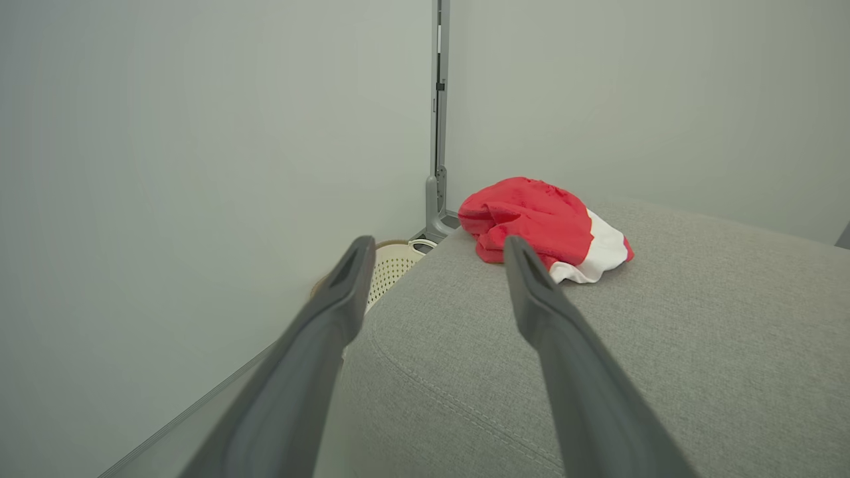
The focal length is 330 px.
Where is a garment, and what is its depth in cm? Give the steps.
Pixel: (534, 222)
Endpoints: (461, 206), (633, 255)
Apparent span = sqrt((633 - 461)^2 + (255 - 206)^2) = 179 px
Physical span: about 20.2 cm
Distance = focal length * physical span / apparent span = 330 * 20.2 / 179 = 37.2 cm
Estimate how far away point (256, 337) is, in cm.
58.9
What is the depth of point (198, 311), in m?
0.484
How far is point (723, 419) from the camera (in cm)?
21.8
